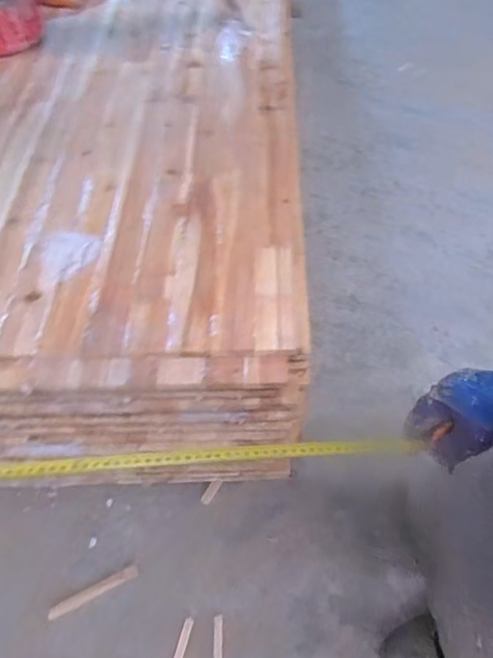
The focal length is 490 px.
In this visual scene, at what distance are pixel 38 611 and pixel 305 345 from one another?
35.72 inches

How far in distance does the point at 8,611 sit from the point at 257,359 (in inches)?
35.46

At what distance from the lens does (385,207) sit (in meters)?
1.699

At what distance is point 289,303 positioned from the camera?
66.9 cm

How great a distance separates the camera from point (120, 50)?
3.360 ft

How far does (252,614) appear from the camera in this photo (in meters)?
1.149

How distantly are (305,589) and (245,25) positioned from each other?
127.8cm

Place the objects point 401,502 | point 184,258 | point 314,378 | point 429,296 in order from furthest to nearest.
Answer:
point 429,296
point 314,378
point 401,502
point 184,258

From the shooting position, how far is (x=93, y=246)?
740 mm

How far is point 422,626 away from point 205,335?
0.852 meters

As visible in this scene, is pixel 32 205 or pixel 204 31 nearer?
pixel 32 205

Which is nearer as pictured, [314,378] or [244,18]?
[244,18]

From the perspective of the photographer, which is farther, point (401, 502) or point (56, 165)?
point (401, 502)

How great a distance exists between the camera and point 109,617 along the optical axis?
1.158 meters

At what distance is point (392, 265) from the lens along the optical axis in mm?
1549

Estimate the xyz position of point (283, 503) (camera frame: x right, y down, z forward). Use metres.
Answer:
(0.094, 0.400, 1.209)

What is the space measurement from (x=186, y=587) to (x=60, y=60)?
1.183 m

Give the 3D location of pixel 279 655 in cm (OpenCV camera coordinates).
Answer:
(7.6, 66.0, 110.7)

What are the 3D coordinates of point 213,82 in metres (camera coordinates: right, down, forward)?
(-0.065, -0.481, 0.900)

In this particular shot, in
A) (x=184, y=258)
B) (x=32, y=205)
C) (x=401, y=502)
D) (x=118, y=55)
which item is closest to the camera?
(x=184, y=258)

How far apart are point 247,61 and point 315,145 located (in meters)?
0.991

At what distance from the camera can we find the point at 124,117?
35.53 inches

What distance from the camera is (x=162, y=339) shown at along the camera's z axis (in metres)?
0.660
